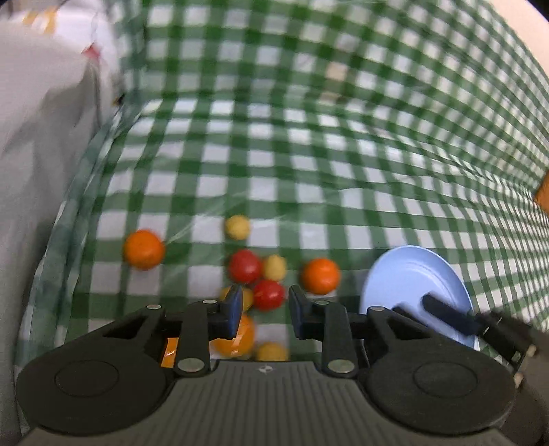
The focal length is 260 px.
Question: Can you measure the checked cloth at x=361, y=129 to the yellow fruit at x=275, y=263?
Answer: Approximately 32.4 centimetres.

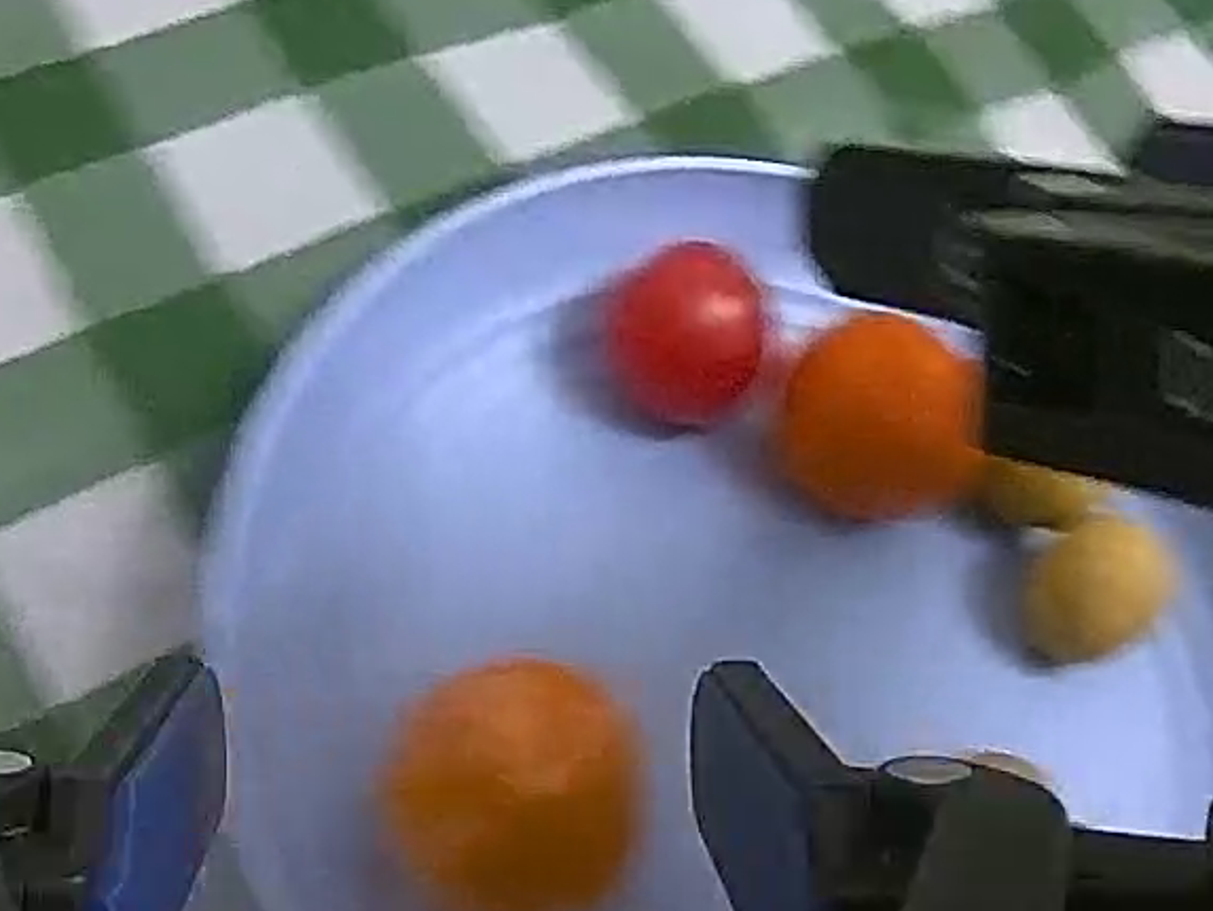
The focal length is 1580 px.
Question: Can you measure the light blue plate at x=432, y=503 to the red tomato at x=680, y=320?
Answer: Approximately 5.2 centimetres.

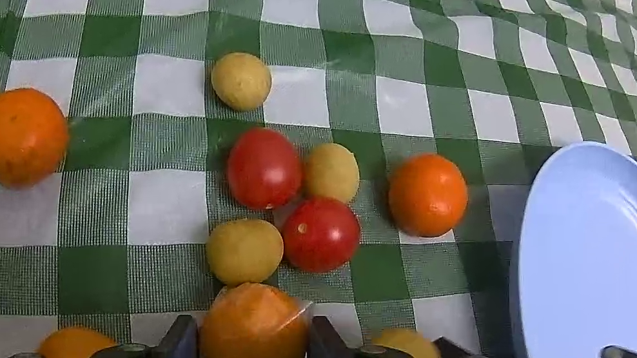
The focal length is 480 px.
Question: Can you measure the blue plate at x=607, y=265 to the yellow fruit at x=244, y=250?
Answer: Approximately 22.6 centimetres.

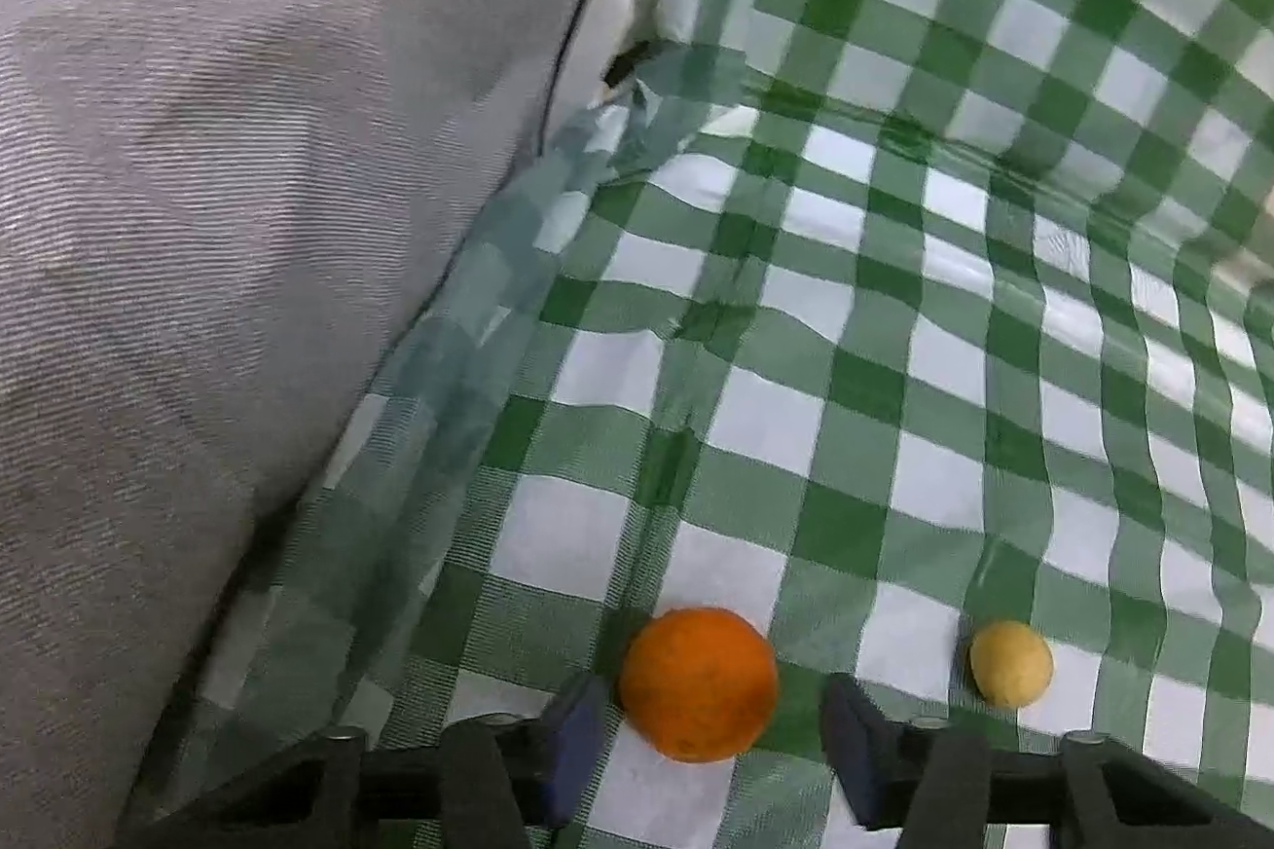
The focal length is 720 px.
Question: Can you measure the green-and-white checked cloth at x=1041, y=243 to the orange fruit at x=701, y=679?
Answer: Approximately 28.8 centimetres.

